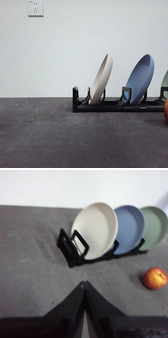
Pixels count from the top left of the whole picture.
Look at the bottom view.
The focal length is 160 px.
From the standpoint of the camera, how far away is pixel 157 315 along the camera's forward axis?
0.481 metres

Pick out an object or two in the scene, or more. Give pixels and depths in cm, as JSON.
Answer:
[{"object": "plate rack", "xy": [69, 246], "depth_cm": 53.9}, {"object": "yellow plate", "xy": [95, 230], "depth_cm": 56.8}]

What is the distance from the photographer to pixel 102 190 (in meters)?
0.903

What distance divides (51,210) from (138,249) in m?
0.448

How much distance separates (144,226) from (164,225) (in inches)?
6.16

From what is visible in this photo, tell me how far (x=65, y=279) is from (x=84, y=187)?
555 mm

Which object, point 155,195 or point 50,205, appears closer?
point 50,205

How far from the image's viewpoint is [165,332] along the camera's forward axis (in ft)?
0.169

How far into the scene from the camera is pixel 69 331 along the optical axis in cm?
7.2

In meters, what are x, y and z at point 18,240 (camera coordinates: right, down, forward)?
(-0.224, -0.048, 0.552)

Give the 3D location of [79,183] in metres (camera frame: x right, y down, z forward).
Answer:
(-0.024, -0.355, 0.802)

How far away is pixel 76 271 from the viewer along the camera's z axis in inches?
20.51

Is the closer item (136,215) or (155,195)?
(136,215)

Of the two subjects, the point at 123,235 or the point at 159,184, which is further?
the point at 159,184

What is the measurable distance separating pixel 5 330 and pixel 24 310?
14.14 inches

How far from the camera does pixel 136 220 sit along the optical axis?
1.957ft

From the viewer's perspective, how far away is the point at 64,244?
549 mm

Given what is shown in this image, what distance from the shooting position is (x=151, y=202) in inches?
47.27
